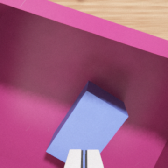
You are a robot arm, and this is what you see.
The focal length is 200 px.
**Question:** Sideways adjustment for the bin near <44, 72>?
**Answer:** 4cm to the left

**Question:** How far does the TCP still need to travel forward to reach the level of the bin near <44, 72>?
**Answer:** 8cm

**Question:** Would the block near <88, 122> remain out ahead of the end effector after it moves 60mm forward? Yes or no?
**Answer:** no

